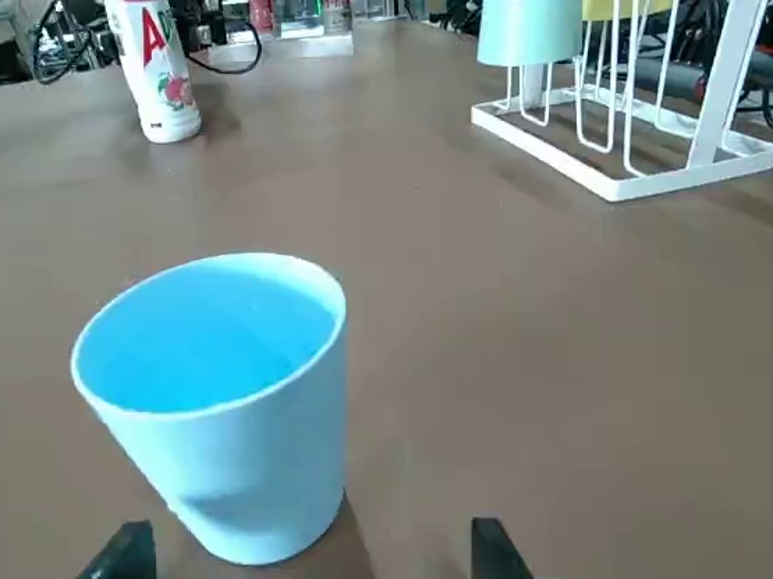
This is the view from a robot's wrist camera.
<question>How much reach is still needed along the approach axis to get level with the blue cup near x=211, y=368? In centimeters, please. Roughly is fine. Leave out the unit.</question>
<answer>4</answer>
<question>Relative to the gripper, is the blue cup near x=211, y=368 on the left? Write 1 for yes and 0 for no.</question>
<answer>1</answer>
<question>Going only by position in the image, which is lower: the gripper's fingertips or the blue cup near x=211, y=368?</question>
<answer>the gripper's fingertips</answer>
